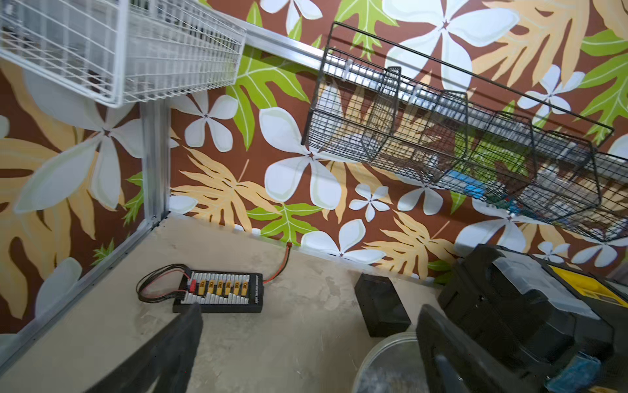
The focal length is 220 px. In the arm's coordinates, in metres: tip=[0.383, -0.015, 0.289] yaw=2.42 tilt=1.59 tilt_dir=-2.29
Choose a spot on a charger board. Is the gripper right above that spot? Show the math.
Charger board: pixel (218, 292)
Going straight down, the gripper lands: below the image
Gap right in the image ≈ -0.087 m
Gap up in the image ≈ 0.207 m
Image right, in the arm's axes = (cos(yaw), sin(yaw)) = (cos(2.42), sin(2.42)) = (-0.751, 0.661)
Image up, in the arm's axes = (-sin(yaw), cos(yaw)) = (-0.661, -0.751)
Move = gap right × image right + gap up × image up = -0.087 × (-0.751, 0.661) + 0.207 × (-0.661, -0.751) = (-0.071, -0.213) m
Target = tip + move = (0.383, -0.015) + (-0.071, -0.213) = (0.312, -0.228) m
Distance to move = √((-0.071)² + (-0.213)²) = 0.225 m
Lined up (within 0.02 m)? 0.225 ≥ 0.02, so no
